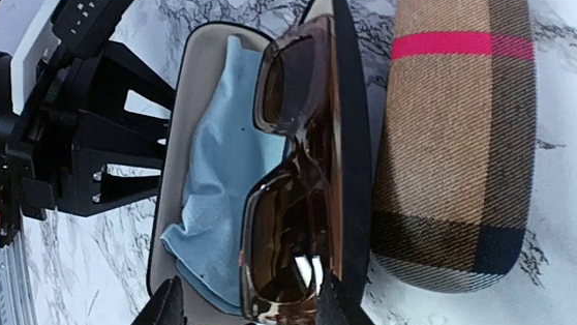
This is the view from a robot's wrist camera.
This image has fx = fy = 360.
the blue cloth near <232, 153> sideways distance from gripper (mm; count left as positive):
+7
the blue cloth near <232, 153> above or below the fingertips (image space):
above
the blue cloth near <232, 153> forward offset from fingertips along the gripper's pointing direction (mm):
85
